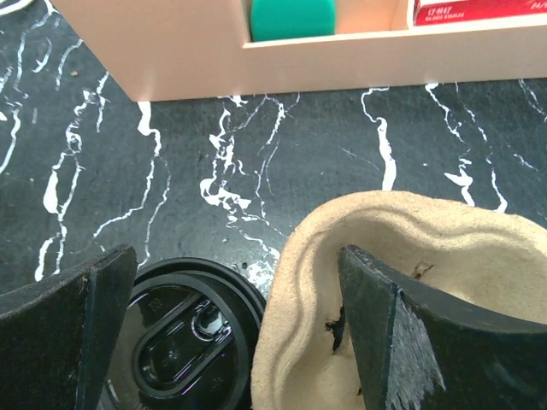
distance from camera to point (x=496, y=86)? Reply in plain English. Along the camera's viewing axis, point (x=496, y=86) is 21.4 centimeters out.
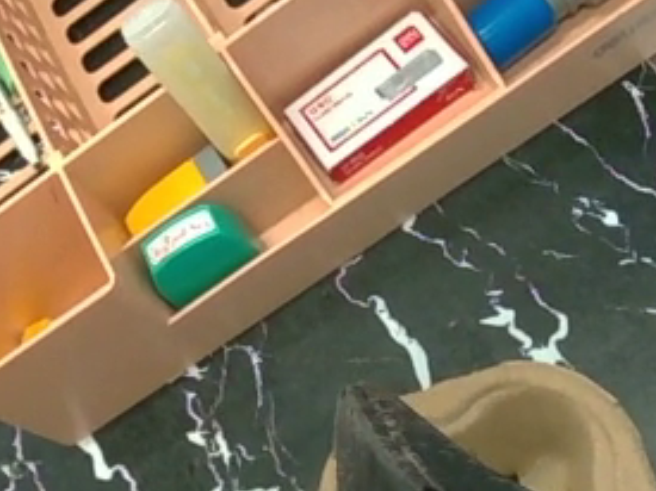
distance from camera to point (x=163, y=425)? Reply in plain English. Along the camera's viewing axis, point (x=163, y=425) is 44.8 centimeters out.
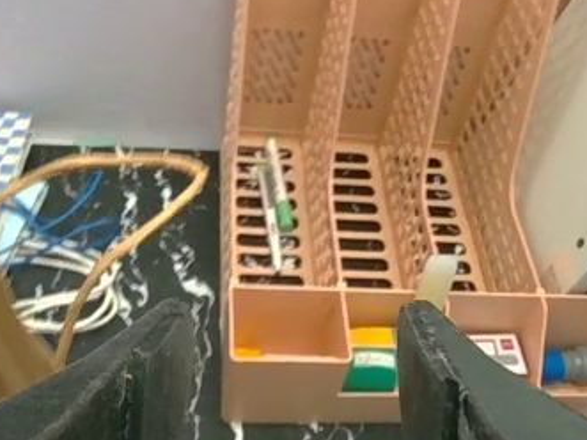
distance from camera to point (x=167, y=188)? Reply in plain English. Along the camera's viewing axis, point (x=167, y=188) is 74.2 centimeters out.
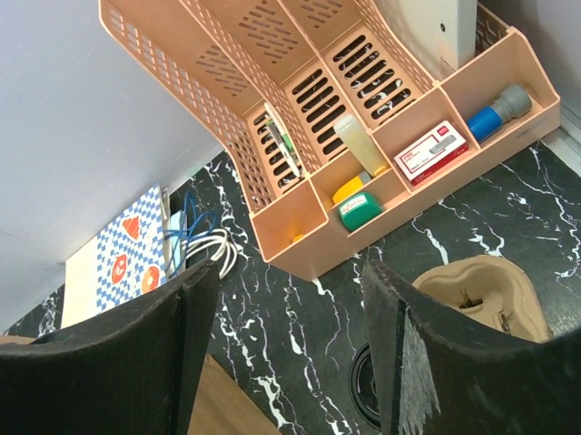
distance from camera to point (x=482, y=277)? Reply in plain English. Along the camera's viewing axis, point (x=482, y=277) is 32.7 centimeters out.
